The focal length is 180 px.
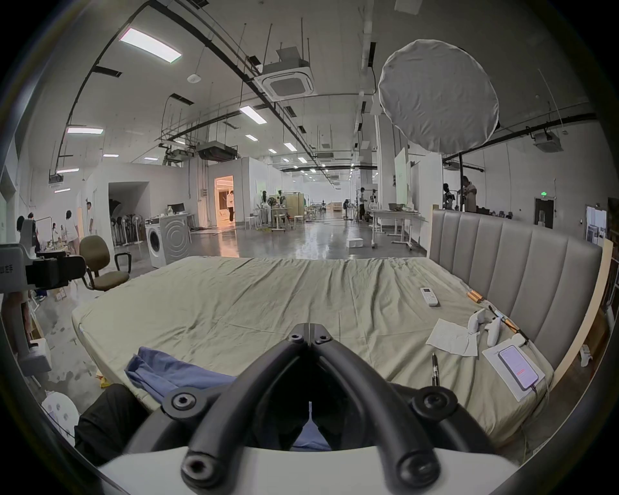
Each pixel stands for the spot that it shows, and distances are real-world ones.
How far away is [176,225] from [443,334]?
324.5 cm

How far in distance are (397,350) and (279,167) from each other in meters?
8.502

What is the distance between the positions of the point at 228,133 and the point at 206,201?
320.3cm

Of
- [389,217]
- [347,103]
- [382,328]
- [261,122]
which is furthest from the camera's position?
[347,103]

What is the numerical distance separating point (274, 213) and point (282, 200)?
31.92 inches

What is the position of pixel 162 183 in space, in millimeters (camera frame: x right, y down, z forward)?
(-5829, -2530, 5435)

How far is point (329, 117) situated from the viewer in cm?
656.5

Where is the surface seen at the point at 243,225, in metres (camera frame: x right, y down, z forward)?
(-2.754, -0.929, 7.213)

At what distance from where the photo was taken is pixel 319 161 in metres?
7.633

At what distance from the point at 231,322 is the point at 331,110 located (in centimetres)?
826.2

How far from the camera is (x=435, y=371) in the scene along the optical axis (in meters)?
0.307

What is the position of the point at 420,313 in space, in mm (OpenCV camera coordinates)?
(399, 235, 552)

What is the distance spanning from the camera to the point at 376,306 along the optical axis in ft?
2.086

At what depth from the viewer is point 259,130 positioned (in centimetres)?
666.6

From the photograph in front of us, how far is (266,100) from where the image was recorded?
3548mm

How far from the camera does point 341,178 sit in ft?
24.453

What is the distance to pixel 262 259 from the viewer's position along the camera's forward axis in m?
1.275

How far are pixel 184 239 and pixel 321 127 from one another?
7481 millimetres

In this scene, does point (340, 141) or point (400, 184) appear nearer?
point (400, 184)

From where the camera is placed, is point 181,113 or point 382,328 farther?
point 181,113

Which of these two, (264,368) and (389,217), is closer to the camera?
(264,368)

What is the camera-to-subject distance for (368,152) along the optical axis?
6.925 meters

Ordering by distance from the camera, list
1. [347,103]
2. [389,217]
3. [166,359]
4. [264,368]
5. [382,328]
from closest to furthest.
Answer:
[264,368] < [166,359] < [382,328] < [389,217] < [347,103]
